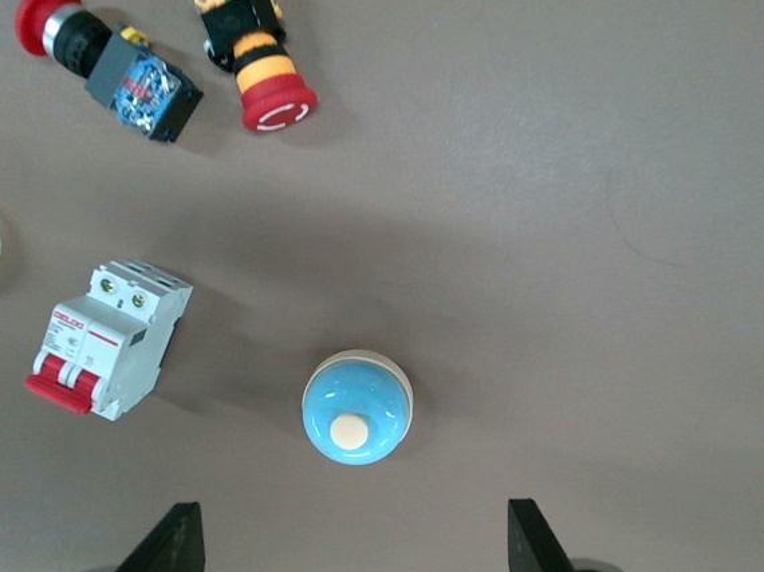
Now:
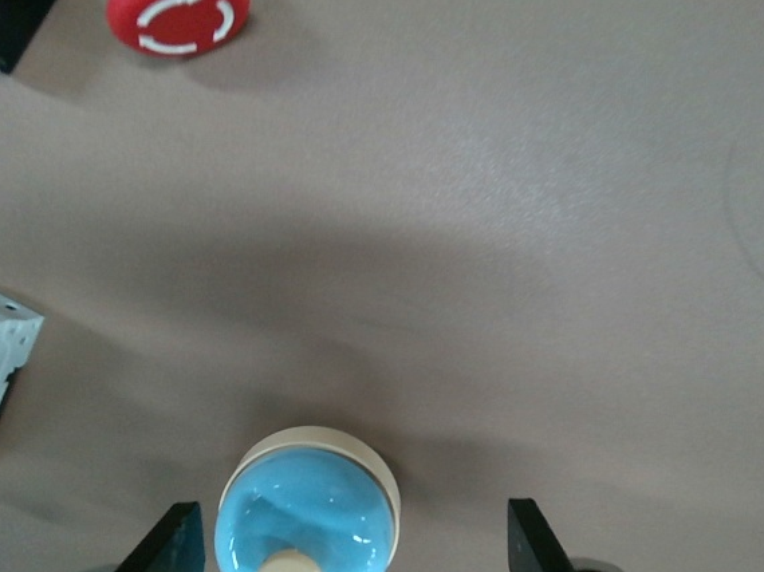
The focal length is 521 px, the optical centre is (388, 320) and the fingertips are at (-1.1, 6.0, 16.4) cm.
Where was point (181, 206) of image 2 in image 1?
[276, 216]
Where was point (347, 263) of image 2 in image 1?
[376, 247]
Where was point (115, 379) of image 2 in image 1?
[236, 323]
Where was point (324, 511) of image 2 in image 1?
[367, 396]
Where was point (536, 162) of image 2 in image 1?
[490, 183]
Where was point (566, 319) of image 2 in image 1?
[513, 279]
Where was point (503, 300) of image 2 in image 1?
[473, 269]
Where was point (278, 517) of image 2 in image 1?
[340, 398]
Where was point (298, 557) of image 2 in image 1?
[353, 417]
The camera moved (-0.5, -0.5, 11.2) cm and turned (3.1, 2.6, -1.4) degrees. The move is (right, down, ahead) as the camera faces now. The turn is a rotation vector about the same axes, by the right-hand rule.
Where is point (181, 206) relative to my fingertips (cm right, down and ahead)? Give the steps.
Same point in image 1: (276, 216)
Lens distortion: small
Without the rotation = (276, 216) rotated by (-3.1, -2.6, 1.4) degrees = (254, 241)
Shift in x = 254 - 181 = 73 px
Pixels from centre = 254 - 388 = -134 px
Depth = (focal length * move right - pixels from centre * move ahead) / shift = (521 * (-0.5) - (-134) * 11.2) / 73 = (-260.5 - (-1500.8)) / 73 = 1240.3 / 73 = 17.0 cm
Right of the camera = (x - centre x) * depth / focal length = (181 - 388) * 17.0 / 521 = -6.8 cm
Down from the camera = (y - centre y) * depth / focal length = (206 - 320) * 17.0 / 521 = -3.7 cm
Offset = (right, down, depth) - fingertips = (-6.8, -3.7, 17.0) - (-1.1, 6.0, 16.4) = (-5.7, -9.7, 0.6) cm
Between the fingers? no
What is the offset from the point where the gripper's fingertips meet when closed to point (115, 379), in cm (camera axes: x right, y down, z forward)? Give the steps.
Same point in image 1: (236, 323)
Lens distortion: small
Without the rotation = (236, 323) rotated by (-3.1, -2.6, 1.4) degrees = (209, 347)
Shift in x = 209 - 115 = 94 px
Pixels from centre = 209 - 388 = -179 px
Depth = (focal length * move right - pixels from centre * move ahead) / shift = (521 * (-0.5) - (-179) * 11.2) / 94 = (-260.5 - (-2004.8)) / 94 = 1744.3 / 94 = 18.6 cm
Right of the camera = (x - centre x) * depth / focal length = (115 - 388) * 18.6 / 521 = -9.7 cm
Down from the camera = (y - centre y) * depth / focal length = (379 - 320) * 18.6 / 521 = 2.1 cm
Offset = (right, down, depth) - fingertips = (-9.7, 2.1, 18.6) - (-1.1, 6.0, 16.4) = (-8.6, -3.9, 2.2) cm
Between the fingers? no
